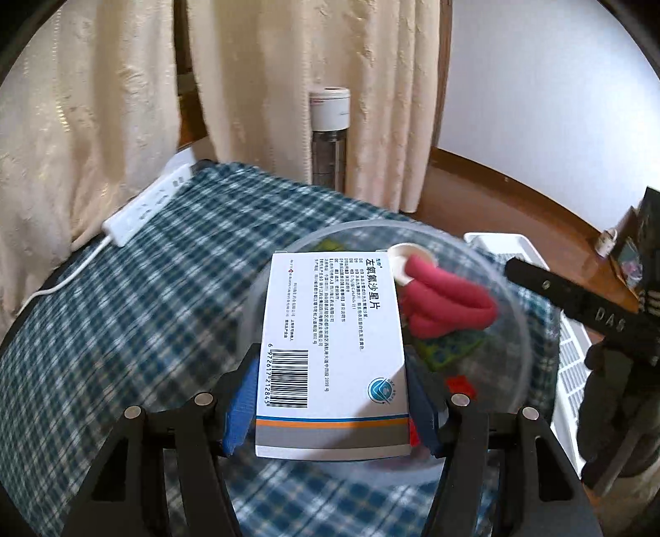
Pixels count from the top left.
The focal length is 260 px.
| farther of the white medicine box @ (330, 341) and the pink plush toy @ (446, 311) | the pink plush toy |
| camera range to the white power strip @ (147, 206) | 32.3 centimetres |
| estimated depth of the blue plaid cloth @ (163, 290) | 23.5 centimetres |
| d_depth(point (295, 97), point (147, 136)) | 15.6 centimetres |
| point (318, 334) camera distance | 10.7 centimetres |
